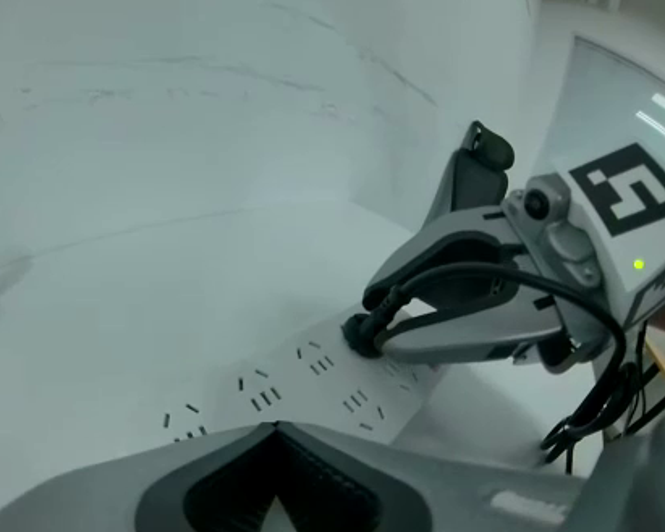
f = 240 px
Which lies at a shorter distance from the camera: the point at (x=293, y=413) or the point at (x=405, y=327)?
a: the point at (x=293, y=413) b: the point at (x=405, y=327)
a
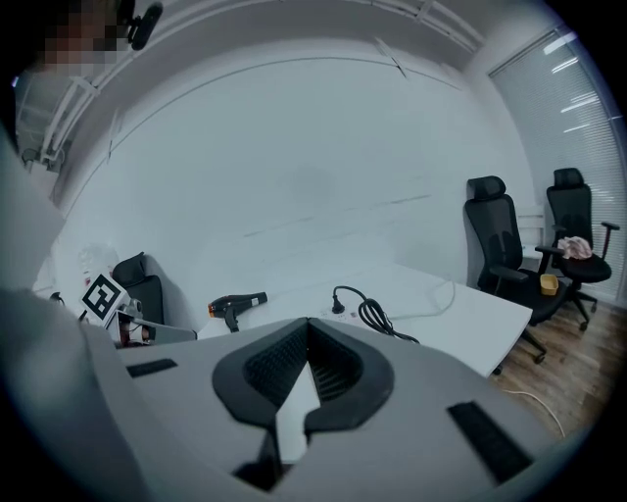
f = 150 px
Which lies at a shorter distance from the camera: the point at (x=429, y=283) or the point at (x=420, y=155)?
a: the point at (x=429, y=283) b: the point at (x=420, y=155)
a
